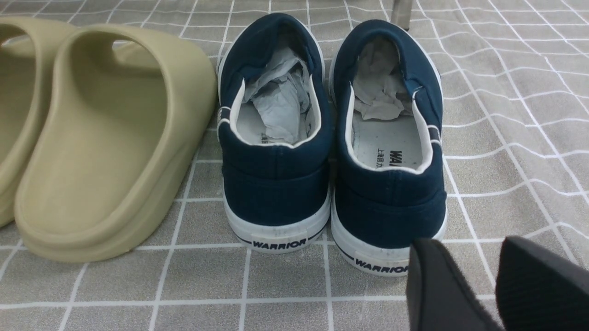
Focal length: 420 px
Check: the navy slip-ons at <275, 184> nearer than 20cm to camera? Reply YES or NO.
NO

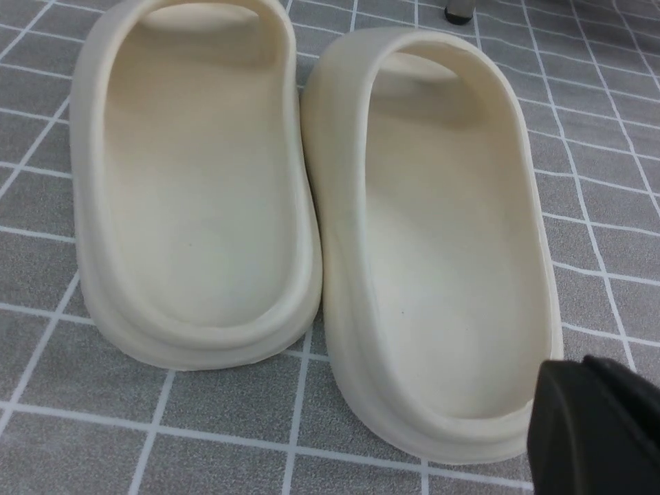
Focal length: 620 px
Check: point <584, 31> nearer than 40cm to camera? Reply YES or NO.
NO

